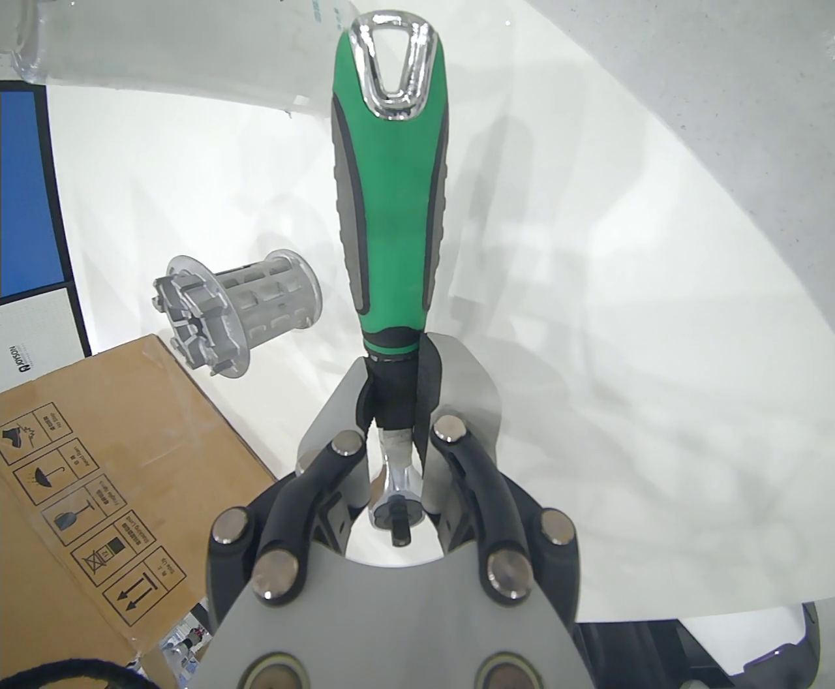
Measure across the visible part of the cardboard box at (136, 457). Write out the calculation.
Real size ~ 25.8 cm
Opposite edges: (136, 340), (136, 652)
Size in pixels = 652 - 340 = 312 px
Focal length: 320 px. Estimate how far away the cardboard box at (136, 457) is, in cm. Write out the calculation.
Distance = focal length * real size / size in pixels = 320 * 25.8 / 312 = 26.5 cm
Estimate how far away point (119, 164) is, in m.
0.23
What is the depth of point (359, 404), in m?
0.10
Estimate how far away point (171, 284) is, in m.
0.13
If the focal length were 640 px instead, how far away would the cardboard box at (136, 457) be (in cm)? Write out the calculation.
Distance = focal length * real size / size in pixels = 640 * 25.8 / 312 = 52.9 cm
